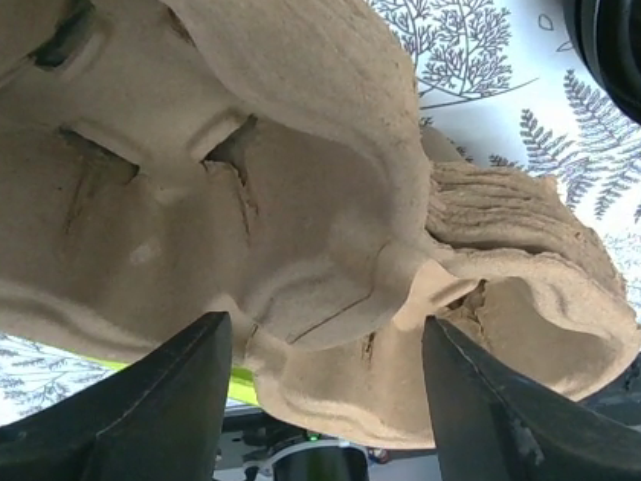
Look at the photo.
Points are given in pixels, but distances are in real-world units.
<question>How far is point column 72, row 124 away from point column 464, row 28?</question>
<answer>10.9 centimetres</answer>
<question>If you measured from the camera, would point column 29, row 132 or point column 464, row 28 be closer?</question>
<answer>point column 29, row 132</answer>
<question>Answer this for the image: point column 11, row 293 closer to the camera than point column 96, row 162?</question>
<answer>yes</answer>
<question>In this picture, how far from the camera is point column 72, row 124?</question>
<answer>14.7 centimetres</answer>
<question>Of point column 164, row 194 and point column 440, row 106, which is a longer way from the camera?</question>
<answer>point column 440, row 106</answer>
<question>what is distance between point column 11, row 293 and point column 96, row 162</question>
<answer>4.1 centimetres</answer>
